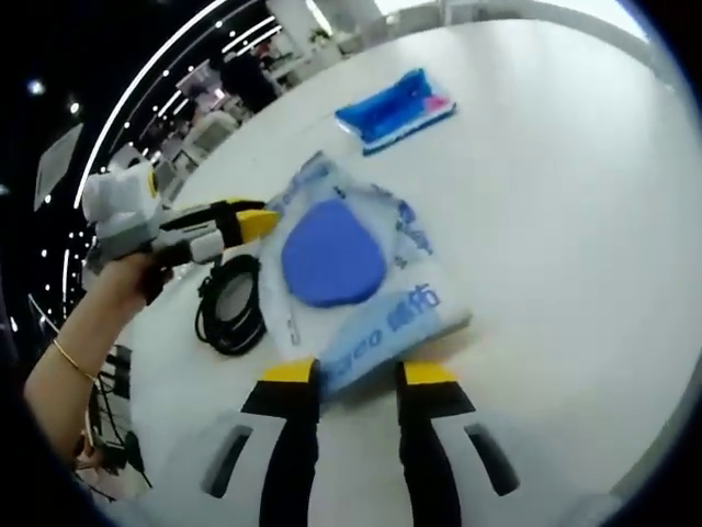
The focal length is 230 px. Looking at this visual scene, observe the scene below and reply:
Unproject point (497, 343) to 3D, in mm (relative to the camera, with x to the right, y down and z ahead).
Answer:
(75, 45, 102)

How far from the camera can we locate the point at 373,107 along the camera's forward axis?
0.743ft

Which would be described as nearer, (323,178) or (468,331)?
(468,331)

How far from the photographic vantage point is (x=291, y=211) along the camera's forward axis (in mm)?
222

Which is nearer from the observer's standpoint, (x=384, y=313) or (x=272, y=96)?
(x=384, y=313)

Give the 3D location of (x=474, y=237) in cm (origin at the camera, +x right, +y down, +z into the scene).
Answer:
(7.7, -1.4, 13.7)

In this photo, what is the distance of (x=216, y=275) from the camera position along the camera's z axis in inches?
8.90

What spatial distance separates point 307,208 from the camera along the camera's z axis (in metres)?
0.212

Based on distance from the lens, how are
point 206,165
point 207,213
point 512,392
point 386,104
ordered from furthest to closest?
point 206,165
point 386,104
point 207,213
point 512,392

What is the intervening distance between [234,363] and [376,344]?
5.89 inches

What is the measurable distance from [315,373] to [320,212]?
5.36 inches

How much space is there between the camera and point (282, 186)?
282 millimetres

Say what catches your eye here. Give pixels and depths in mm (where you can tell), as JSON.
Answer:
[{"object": "plastic bag", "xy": [368, 291], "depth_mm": 134}, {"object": "black cable", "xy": [228, 313]}]

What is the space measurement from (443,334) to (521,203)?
0.110 meters

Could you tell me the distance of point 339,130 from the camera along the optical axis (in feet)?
0.971

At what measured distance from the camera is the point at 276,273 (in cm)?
18.2

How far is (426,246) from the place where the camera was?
0.134 metres

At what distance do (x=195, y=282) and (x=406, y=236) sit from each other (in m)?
0.301
